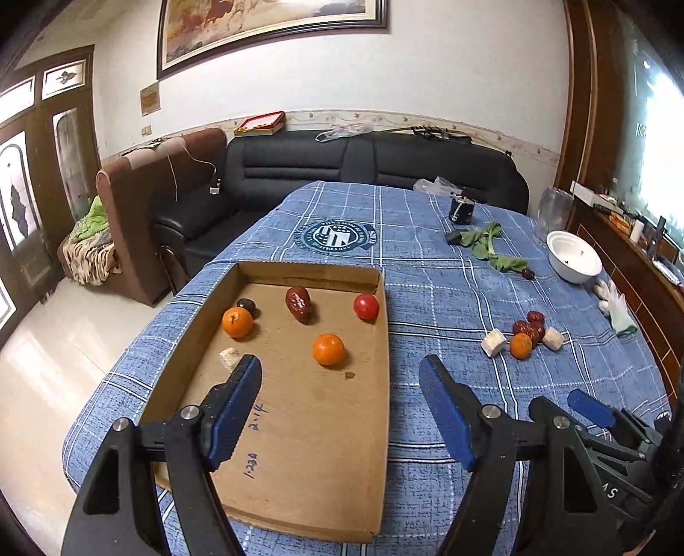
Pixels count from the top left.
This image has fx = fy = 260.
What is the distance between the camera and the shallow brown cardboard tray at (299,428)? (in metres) Somewhere near 0.207 metres.
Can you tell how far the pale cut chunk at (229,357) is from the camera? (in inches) The depth is 9.2 inches.
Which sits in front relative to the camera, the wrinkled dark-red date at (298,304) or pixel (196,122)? I'd say the wrinkled dark-red date at (298,304).
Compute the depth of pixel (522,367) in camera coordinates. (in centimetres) It's roughly 25.6 centimetres from the lens.
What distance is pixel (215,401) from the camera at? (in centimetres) Looks like 8.0 centimetres.
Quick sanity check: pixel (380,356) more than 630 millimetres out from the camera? nope
